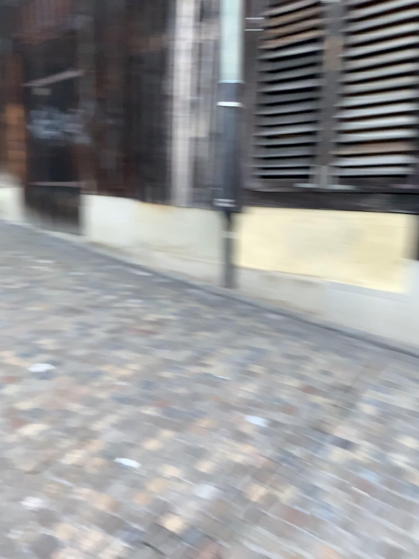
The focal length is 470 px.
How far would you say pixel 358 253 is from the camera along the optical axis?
12.6 feet

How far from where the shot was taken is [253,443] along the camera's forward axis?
228cm

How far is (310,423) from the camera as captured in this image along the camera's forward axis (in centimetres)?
248

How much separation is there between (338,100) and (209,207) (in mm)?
1614

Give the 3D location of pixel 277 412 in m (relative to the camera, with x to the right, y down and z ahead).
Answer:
(0.37, 0.76, 2.57)

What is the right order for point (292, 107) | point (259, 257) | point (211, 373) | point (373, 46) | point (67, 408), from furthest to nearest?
point (259, 257) > point (292, 107) > point (373, 46) > point (211, 373) > point (67, 408)

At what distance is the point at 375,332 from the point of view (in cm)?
381

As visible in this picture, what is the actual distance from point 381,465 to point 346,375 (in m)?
0.92

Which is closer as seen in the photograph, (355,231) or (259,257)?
(355,231)

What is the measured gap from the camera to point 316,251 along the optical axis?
4.09 m

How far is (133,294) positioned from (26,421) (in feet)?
7.15

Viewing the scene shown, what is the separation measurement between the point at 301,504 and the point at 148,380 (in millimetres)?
1212

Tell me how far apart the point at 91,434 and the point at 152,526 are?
0.63m

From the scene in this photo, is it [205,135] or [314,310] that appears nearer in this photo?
[314,310]

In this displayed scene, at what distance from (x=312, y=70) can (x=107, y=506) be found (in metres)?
3.60

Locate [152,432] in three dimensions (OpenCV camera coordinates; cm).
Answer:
(-27, 78, 230)

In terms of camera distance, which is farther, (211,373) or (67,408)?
(211,373)

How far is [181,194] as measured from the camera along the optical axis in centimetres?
498

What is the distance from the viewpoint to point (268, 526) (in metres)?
1.77

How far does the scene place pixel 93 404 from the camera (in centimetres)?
250

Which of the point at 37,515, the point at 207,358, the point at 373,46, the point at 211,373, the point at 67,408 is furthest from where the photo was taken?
the point at 373,46

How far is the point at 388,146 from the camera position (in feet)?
11.6

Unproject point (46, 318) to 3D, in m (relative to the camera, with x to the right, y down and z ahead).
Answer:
(-1.25, 0.35, 3.62)
